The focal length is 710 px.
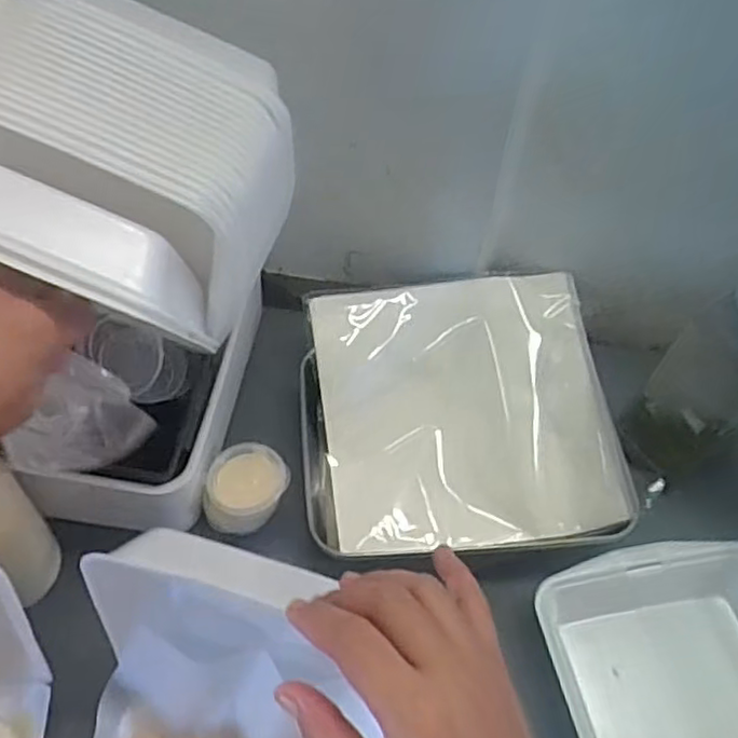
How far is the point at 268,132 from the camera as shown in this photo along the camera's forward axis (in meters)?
0.408

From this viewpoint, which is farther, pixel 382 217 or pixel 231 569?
pixel 382 217

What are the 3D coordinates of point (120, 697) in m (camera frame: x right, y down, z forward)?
(-0.159, 0.211, 0.458)

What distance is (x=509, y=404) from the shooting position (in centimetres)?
59.8

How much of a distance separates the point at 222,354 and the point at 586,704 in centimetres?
36.7

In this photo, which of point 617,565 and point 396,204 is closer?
point 617,565

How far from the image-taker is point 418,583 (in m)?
0.329

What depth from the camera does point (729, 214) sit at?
787 millimetres

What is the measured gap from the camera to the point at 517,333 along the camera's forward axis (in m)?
0.621

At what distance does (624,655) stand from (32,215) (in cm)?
49.5

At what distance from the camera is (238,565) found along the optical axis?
374 mm

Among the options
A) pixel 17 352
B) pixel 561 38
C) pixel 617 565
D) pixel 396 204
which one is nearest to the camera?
pixel 17 352

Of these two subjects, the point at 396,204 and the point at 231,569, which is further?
the point at 396,204

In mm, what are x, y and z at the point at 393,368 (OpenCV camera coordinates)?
(21, 0, 610)

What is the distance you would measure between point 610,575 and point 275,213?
359mm

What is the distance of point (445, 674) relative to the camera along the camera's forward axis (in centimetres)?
29.0

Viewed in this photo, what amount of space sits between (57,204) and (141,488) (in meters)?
0.206

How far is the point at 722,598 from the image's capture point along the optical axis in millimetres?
556

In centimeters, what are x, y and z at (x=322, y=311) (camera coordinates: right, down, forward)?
(-4.1, -5.0, 62.2)

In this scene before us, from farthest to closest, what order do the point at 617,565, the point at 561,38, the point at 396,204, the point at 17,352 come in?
the point at 396,204 → the point at 617,565 → the point at 561,38 → the point at 17,352

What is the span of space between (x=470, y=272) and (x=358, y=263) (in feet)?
0.337

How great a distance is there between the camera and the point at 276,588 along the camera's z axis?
0.357 metres

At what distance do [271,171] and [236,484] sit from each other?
0.769ft
